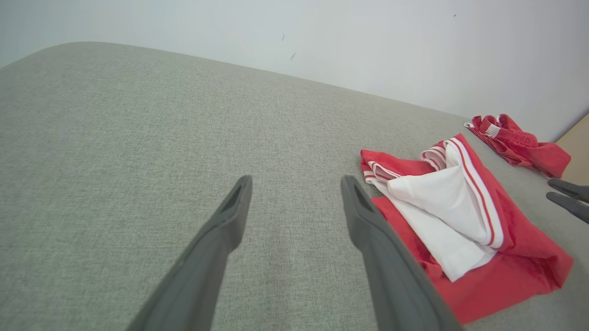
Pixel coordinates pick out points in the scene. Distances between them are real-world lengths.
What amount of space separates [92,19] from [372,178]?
0.599 metres

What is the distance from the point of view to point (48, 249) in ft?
0.445

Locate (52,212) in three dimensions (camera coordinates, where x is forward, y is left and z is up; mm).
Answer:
(151, 175, -39)

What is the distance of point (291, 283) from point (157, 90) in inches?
10.88

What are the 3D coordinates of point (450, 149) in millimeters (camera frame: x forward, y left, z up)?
(240, -170, 10)

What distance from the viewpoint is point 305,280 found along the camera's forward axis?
0.172 m

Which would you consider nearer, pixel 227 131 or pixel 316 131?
pixel 227 131

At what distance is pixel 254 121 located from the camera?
28.1 centimetres

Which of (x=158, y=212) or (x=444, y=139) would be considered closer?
(x=158, y=212)

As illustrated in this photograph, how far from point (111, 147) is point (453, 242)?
0.326m

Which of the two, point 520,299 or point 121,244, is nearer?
point 121,244

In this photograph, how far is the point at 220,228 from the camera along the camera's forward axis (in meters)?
0.076

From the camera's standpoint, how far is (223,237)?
76mm

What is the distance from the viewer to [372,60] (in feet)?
1.907

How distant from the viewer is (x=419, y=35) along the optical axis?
558 millimetres

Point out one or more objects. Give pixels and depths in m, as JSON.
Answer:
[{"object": "garment", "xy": [459, 216], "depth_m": 0.210}]

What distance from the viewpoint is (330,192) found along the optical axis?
23.0 cm

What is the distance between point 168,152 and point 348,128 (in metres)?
0.234
